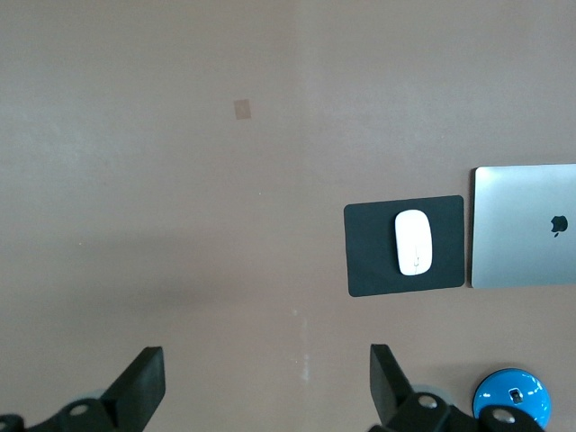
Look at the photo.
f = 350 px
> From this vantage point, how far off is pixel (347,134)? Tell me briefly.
Around 56.7 cm.
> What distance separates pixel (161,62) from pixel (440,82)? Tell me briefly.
Around 44.3 cm, point to point.
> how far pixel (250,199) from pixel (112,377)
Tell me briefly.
Estimated: 40.5 cm.
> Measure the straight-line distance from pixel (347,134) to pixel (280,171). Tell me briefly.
Around 12.5 cm.
